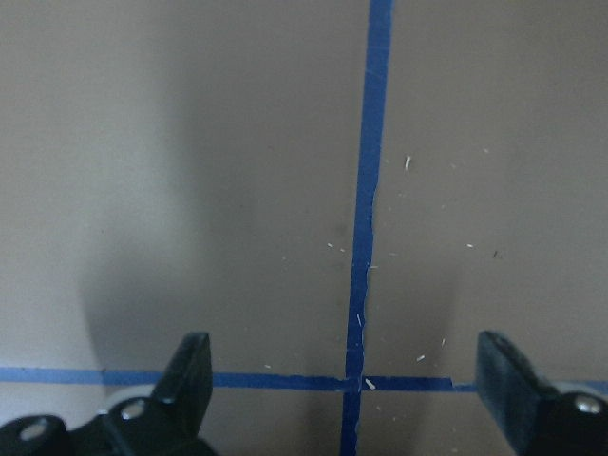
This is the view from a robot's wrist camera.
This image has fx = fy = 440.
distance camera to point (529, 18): 0.185 m
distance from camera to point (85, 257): 0.225 m
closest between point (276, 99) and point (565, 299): Point (276, 99)
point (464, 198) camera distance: 0.212 m
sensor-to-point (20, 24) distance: 0.189 m
